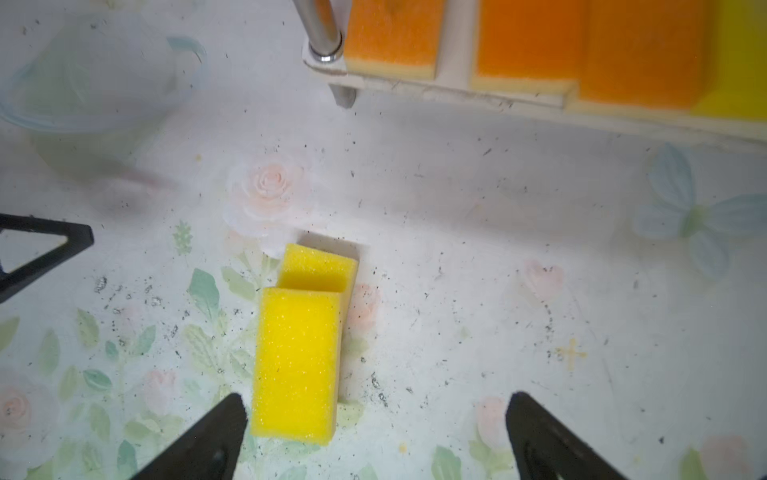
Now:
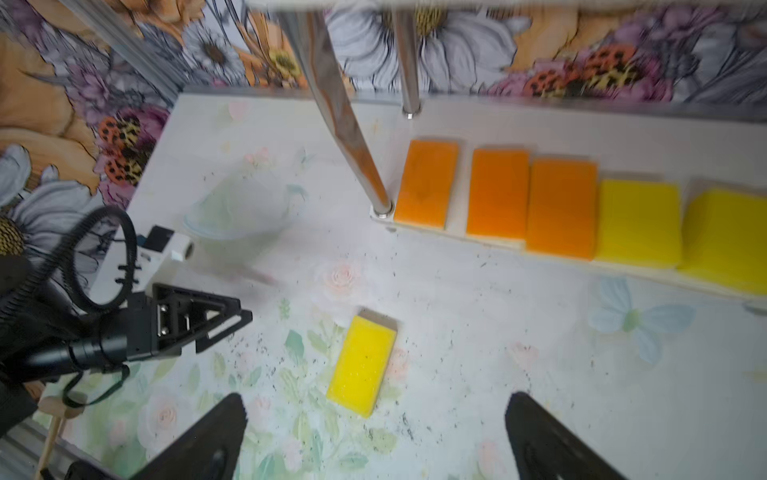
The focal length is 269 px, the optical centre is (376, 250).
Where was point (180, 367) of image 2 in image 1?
[26, 336]
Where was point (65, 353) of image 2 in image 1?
moved
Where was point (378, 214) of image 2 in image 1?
[317, 56]
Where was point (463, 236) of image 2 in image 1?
[466, 88]
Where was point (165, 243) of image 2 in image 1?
moved
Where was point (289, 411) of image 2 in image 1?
[204, 384]
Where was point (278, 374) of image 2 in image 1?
[182, 334]
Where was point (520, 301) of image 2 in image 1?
[540, 203]
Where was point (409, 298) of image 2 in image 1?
[376, 209]
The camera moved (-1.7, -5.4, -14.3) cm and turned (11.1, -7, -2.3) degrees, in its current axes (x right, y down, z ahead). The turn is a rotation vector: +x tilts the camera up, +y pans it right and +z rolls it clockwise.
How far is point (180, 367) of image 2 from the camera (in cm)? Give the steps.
Match in image 1: (26, 336)
Lens distortion: small, but non-square pixels can throw off triangulation
Depth by eye ≈ 46.5 cm
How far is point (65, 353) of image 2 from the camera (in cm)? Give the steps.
Match in image 1: it moved, so can't triangulate
Depth by eye ≈ 26.1 cm
